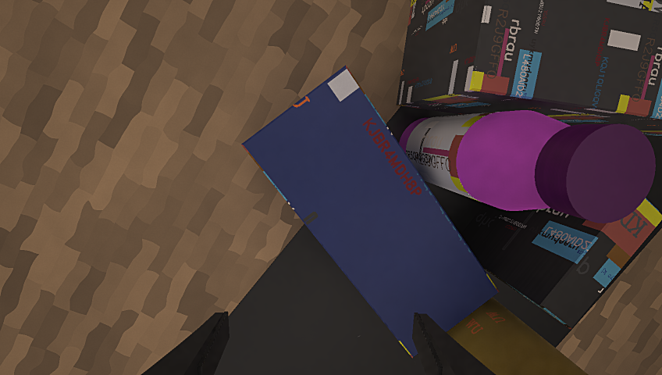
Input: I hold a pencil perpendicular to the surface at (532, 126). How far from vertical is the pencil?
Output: ~73 degrees
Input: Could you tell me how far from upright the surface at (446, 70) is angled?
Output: ~0 degrees
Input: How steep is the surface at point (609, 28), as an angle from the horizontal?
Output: ~0 degrees
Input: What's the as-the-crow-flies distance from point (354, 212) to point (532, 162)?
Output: ~8.4 centimetres
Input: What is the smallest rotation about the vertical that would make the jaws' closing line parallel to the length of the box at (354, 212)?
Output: ~52 degrees
